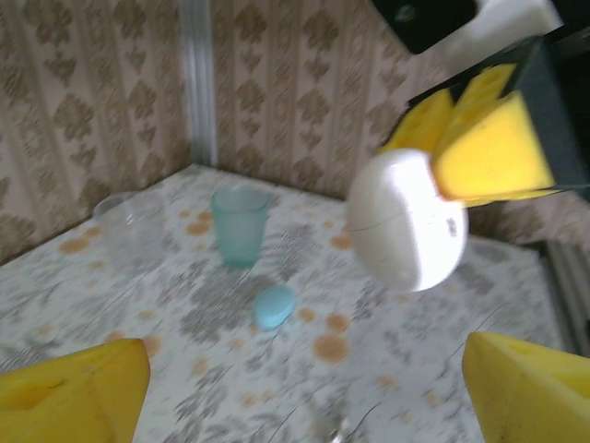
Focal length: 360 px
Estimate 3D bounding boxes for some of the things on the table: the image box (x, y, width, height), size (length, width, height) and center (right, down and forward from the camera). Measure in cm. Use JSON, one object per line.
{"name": "light blue egg", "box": [253, 285, 43, 45], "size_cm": [4.7, 4.6, 2.6], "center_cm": [-2.5, 10.6, 43.2]}

